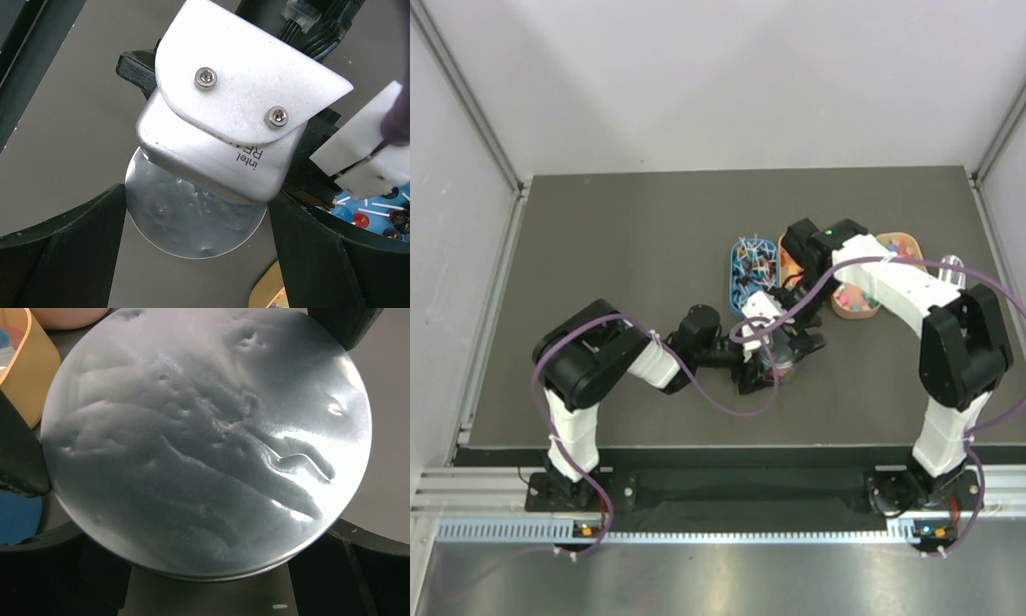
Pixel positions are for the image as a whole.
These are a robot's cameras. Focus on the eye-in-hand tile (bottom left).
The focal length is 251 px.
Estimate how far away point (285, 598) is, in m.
0.133
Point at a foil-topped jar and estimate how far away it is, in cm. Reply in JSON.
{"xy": [205, 449], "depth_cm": 6.3}
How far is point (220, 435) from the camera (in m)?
0.063
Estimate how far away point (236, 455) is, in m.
0.062
